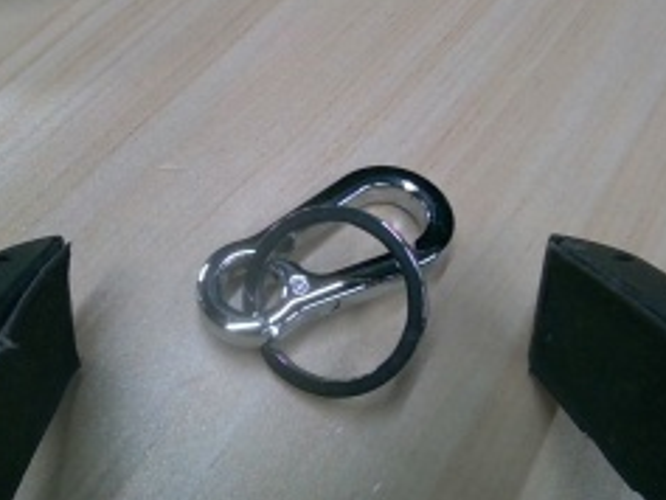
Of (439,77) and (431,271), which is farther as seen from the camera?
(439,77)

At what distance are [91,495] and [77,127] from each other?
0.234 feet

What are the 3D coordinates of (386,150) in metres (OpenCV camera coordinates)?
(0.010, -0.020, 0.127)

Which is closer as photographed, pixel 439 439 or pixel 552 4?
pixel 439 439

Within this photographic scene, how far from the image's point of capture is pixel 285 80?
0.433ft

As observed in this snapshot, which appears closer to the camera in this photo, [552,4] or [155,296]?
[155,296]

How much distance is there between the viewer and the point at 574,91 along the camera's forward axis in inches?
5.55

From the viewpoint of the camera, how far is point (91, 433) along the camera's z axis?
0.306ft

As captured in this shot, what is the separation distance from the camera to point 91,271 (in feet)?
0.346

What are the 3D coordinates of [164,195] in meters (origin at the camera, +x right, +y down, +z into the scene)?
(-0.033, -0.011, 0.115)

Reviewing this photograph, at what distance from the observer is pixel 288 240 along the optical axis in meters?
0.110

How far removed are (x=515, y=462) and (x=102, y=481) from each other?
6.5 cm

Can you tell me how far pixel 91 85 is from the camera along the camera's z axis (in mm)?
125

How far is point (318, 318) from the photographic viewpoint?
108 millimetres

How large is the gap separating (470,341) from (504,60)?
0.069 metres

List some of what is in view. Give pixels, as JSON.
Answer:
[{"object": "dark key ring", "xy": [333, 285]}]

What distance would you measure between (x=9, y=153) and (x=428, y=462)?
96 mm

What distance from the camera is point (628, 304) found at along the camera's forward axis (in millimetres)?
76
